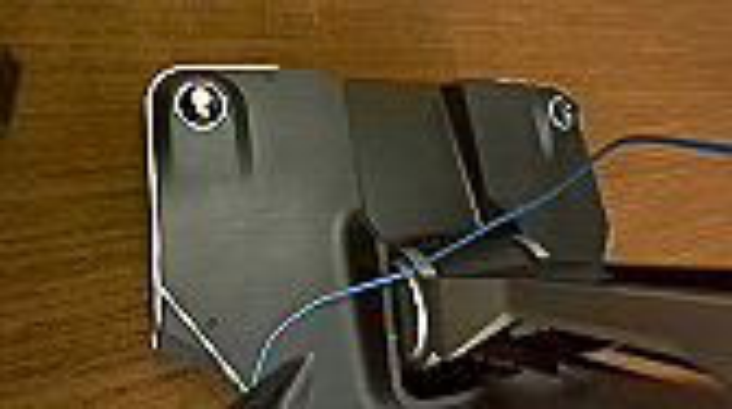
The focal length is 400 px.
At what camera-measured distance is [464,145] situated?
23.18 inches

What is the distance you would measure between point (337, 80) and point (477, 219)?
27.3 centimetres

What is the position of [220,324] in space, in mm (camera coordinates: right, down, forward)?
(-146, 120, 397)

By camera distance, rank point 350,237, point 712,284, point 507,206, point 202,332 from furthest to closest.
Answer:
point 507,206 > point 350,237 > point 202,332 > point 712,284

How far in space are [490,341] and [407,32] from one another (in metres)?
0.561

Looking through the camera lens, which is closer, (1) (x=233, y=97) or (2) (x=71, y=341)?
(1) (x=233, y=97)

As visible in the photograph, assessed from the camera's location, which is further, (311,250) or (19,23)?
(19,23)

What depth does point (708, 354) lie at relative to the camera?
204mm

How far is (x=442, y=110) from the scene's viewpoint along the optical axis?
61.4 cm

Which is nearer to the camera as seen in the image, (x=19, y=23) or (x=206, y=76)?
(x=206, y=76)

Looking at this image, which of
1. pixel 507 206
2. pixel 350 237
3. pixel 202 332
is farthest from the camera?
pixel 507 206

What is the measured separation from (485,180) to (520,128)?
0.118 metres

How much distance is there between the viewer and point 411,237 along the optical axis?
522 mm

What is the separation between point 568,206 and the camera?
2.014 feet

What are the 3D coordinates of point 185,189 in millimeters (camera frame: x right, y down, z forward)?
(-190, -17, 416)

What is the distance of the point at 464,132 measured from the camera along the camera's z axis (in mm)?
588

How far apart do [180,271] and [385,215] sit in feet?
0.822

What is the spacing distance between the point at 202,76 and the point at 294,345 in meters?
0.311

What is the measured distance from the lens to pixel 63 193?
0.613 meters

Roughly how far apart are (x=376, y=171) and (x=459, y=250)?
0.557 feet

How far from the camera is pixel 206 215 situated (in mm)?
418

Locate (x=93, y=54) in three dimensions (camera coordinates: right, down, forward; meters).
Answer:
(-0.452, -0.251, 0.656)

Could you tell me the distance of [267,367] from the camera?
1.306 ft
